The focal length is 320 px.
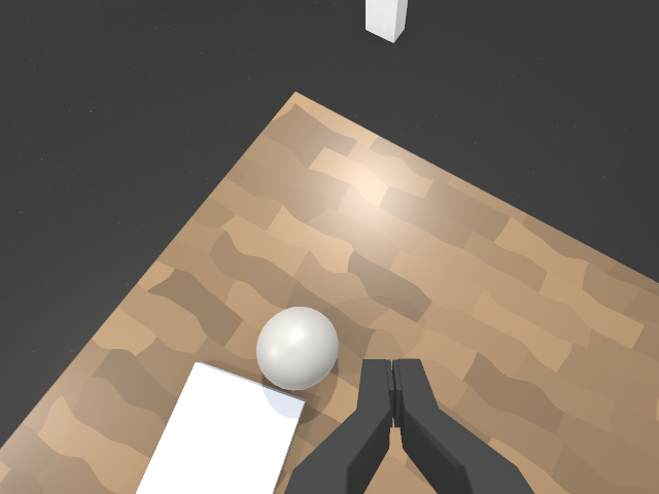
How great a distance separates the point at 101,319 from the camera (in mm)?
1130

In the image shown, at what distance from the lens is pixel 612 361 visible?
0.228 metres

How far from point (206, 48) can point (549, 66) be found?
143.9 cm

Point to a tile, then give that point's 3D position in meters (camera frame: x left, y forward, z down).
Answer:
[223,436], at (0.073, 0.243, 0.137)

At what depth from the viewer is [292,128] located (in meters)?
0.321

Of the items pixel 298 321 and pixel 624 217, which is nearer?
pixel 298 321

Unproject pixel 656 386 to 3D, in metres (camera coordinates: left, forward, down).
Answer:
(-0.258, 0.219, 0.110)

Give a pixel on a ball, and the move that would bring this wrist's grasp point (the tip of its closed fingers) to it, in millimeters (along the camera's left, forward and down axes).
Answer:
[297,348], offset (44, 79, 11)

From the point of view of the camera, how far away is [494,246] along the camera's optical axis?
0.870 feet

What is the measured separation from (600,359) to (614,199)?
1.189m

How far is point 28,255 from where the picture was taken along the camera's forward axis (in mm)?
1224

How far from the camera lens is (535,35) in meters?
1.279

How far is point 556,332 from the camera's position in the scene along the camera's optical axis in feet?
0.785

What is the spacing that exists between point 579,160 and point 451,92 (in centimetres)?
55.9

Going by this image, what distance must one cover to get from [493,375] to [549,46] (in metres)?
1.622

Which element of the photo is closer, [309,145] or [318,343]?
[318,343]

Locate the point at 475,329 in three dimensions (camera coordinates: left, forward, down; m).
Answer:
(-0.121, 0.248, 0.068)

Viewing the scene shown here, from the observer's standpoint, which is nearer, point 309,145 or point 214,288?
point 214,288

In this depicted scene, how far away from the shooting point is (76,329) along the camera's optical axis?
1.130m
